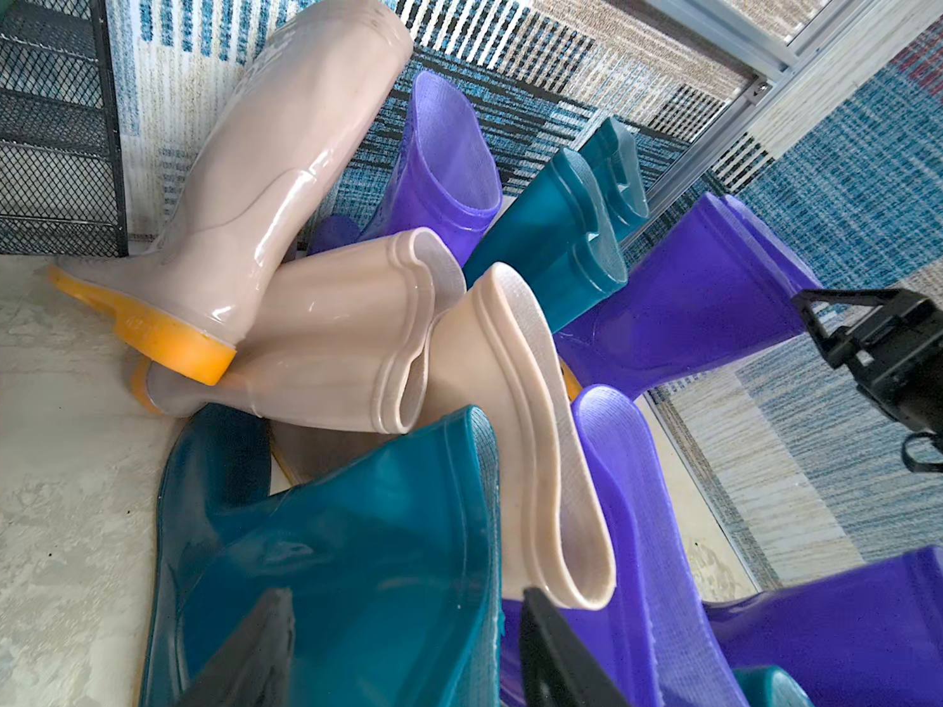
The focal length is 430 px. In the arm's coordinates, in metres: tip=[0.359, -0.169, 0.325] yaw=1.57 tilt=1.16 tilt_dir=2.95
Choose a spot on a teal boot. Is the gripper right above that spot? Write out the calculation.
Teal boot: pixel (333, 560)
Where the gripper would land: (246, 683)
Offset right in the picture ≈ 0.016 m
Offset up in the picture ≈ 0.045 m
Picture right, in the arm's axes = (cos(yaw), sin(yaw)) = (cos(1.57), sin(1.57)) = (0.001, 1.000)
Picture up, in the arm's axes = (-sin(yaw), cos(yaw)) = (-1.000, 0.001)
Move = offset right * picture right + offset up * picture up = 0.016 * (0.001, 1.000) + 0.045 * (-1.000, 0.001) = (-0.045, 0.016) m
New position = tip + move = (0.359, -0.169) + (-0.045, 0.016) = (0.314, -0.153) m
Distance to move = sqrt((-0.045)^2 + 0.016^2) = 0.048 m
Lined up (within 0.02 m)? 0.048 >= 0.02, so no
